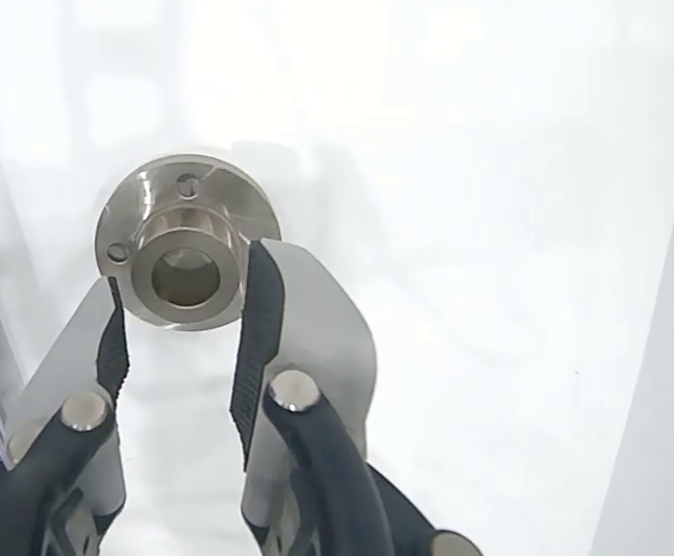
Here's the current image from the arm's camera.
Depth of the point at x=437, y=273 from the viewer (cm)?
17.6 centimetres, roughly.
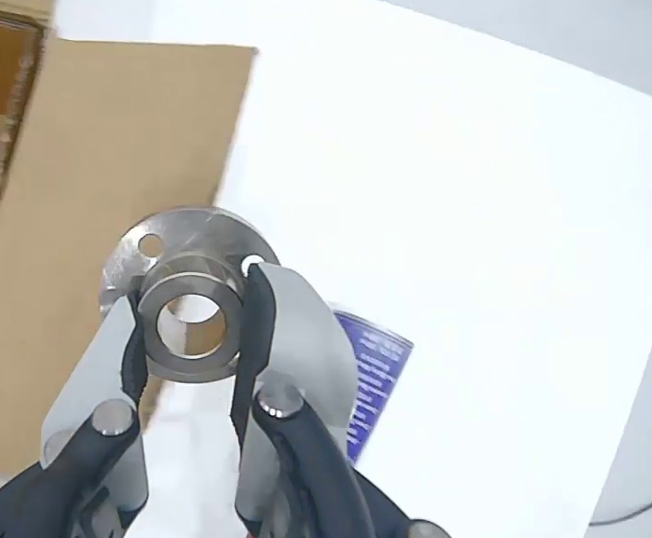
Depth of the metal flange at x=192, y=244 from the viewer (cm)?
13.0 centimetres, roughly.
